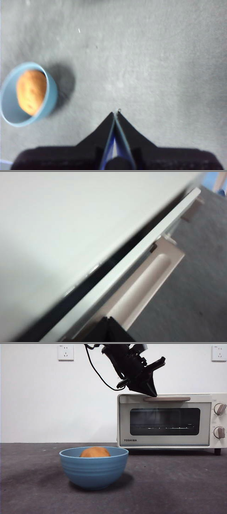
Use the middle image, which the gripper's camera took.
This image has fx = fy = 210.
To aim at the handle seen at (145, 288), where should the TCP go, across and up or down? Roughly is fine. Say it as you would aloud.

Right: twenty-six millimetres, up: fourteen millimetres.

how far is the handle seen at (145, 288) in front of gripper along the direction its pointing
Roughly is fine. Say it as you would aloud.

Thirty-five millimetres.

